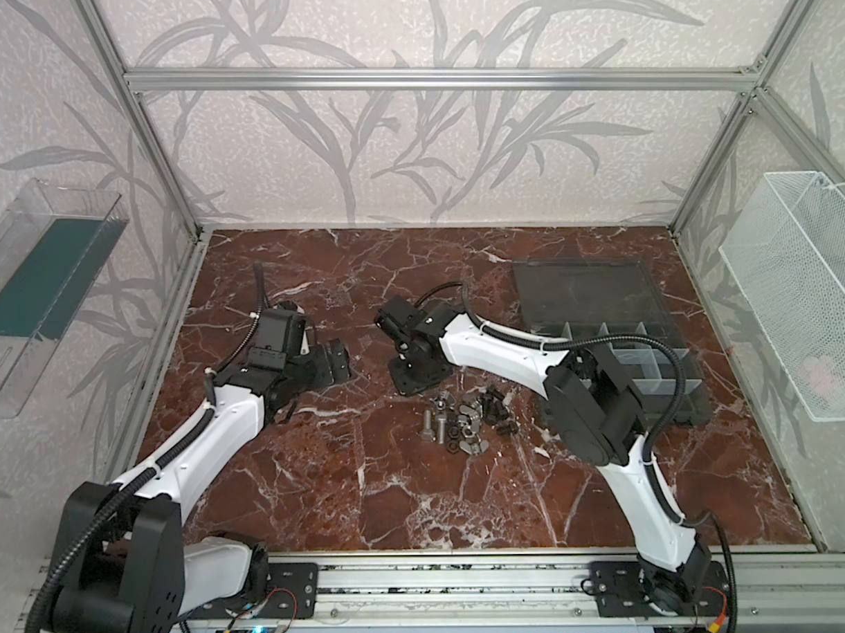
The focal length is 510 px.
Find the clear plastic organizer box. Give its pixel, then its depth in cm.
(575, 300), 110.4 cm
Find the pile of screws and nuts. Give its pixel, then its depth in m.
(464, 423), 0.912 m
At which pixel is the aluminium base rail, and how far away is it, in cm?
(432, 583), 77.4 cm
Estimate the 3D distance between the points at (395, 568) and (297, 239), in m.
0.731
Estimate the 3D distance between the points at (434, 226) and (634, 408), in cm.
75.3
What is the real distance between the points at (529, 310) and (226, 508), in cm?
67.3
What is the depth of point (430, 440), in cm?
90.1
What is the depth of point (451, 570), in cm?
78.4
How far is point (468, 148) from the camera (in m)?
1.117
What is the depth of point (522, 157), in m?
1.137
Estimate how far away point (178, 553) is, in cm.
43.8
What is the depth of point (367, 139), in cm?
109.4
